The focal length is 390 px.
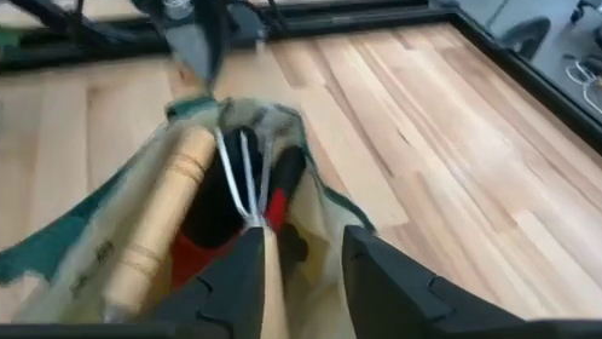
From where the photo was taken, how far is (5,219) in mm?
307

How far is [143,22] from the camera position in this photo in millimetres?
499

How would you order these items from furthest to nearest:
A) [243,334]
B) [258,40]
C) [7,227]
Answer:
[258,40] > [7,227] > [243,334]

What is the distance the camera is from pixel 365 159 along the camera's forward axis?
1.330ft

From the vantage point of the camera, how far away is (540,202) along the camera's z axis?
394mm

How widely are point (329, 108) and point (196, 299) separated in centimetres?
40.3

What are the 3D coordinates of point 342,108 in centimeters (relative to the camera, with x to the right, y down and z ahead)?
(4.7, -7.0, 45.5)

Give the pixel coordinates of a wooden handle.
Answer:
(162,217)

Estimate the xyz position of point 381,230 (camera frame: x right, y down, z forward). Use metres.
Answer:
(0.070, 0.054, 0.349)

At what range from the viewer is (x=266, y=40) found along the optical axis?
523 mm

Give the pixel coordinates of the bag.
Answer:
(247, 197)

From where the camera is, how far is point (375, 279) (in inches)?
3.26

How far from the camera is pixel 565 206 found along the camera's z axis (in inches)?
15.56

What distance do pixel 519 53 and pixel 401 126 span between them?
0.749 ft

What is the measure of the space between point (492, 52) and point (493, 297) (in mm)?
370

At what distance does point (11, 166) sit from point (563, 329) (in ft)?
1.40

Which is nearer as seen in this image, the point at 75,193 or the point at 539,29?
the point at 75,193

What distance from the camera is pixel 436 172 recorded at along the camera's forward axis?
404mm

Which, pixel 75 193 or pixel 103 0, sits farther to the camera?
pixel 103 0

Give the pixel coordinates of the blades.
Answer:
(192, 29)
